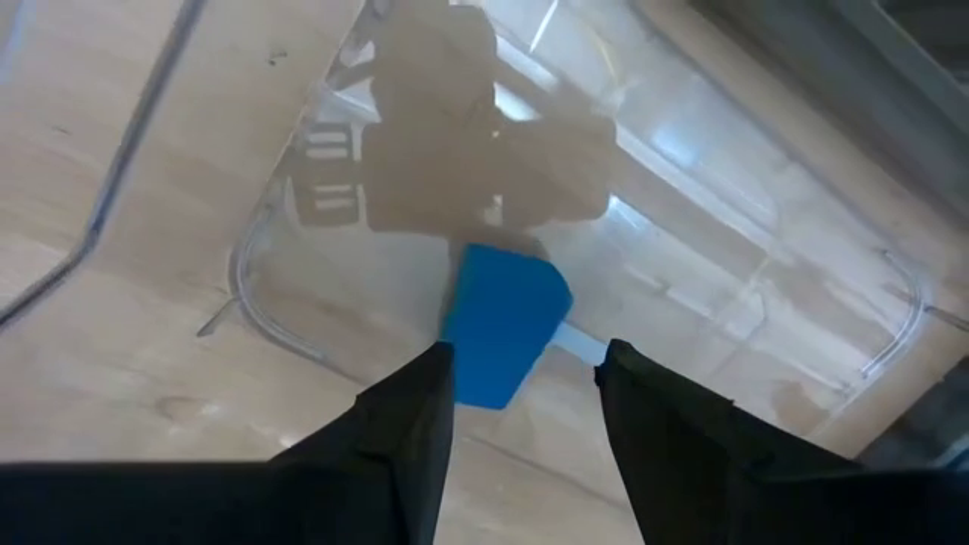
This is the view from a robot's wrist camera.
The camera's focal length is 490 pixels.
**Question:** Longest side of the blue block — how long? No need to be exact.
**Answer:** Based on the photo, the length of the blue block is estimated at 2 inches.

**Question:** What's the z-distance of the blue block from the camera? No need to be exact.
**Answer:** From the lens, the blue block is about 6 inches away.

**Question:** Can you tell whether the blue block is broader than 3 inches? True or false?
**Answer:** False

